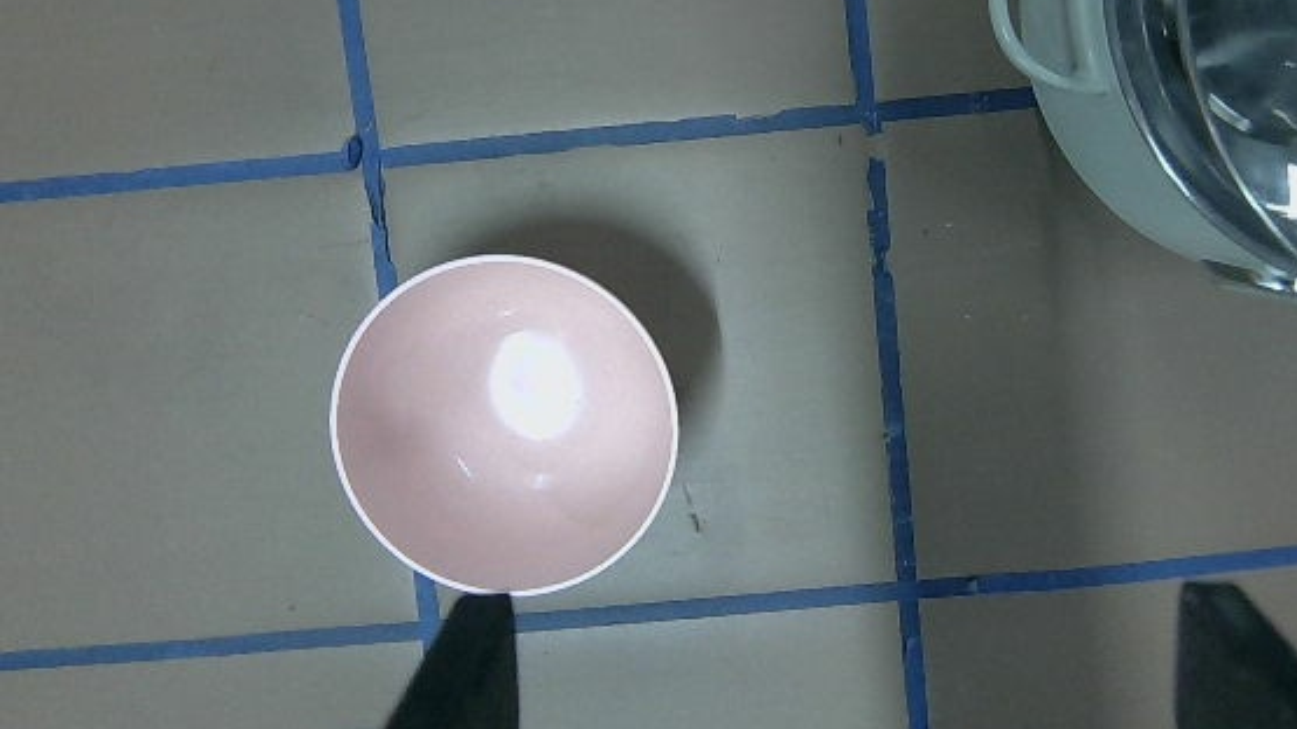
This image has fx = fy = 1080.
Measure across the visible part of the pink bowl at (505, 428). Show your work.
Physical size: about 14.9 cm
Edge pixels: (381, 303), (627, 549)
Size in pixels = sqrt((627 - 381)^2 + (549 - 303)^2) = 348 px
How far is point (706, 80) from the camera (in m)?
0.514
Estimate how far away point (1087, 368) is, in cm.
52.7
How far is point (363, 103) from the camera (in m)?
0.517
